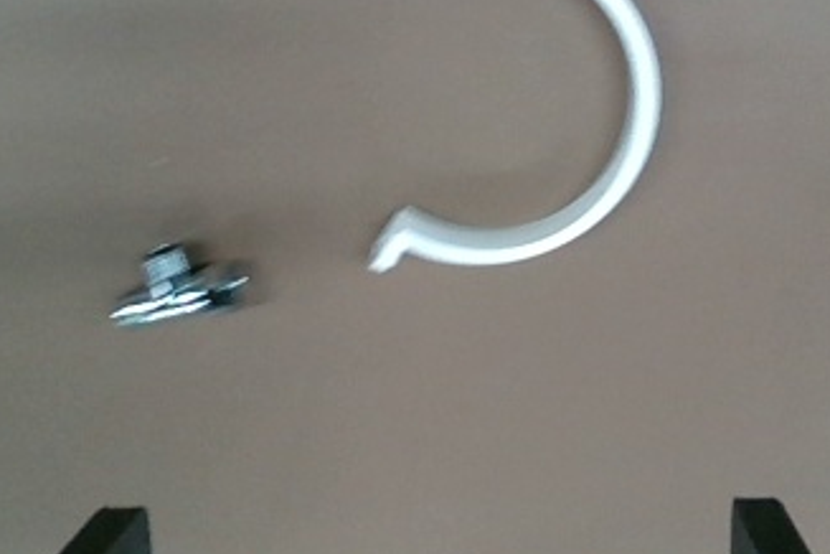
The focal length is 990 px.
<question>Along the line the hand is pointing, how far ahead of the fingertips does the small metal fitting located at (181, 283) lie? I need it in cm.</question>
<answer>31.8</answer>
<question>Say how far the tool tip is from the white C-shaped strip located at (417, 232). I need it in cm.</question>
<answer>31.9</answer>
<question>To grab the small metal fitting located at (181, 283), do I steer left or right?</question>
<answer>left</answer>
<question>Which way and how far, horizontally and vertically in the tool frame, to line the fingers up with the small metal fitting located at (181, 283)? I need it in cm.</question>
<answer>15.1 left, 3.0 down</answer>
